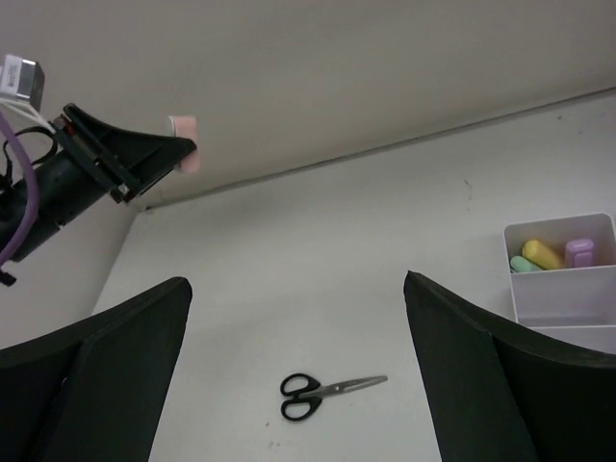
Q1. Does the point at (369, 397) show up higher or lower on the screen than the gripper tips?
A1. Lower.

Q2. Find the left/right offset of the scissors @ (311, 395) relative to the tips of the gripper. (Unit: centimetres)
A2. Right by 0.8 centimeters.

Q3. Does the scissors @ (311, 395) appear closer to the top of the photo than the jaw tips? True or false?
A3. False.

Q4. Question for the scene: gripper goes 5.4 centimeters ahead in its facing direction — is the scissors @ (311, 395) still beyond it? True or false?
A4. True.

